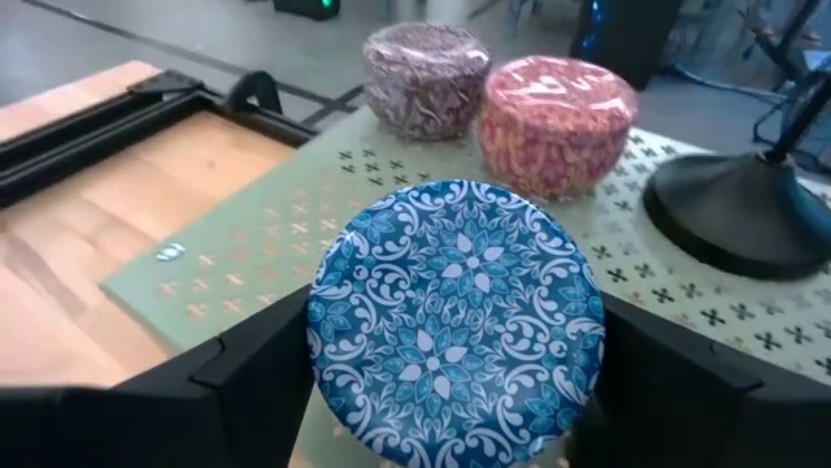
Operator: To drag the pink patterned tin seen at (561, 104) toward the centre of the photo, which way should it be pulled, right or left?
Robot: Left
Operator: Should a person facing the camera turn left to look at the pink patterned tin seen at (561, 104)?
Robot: Yes
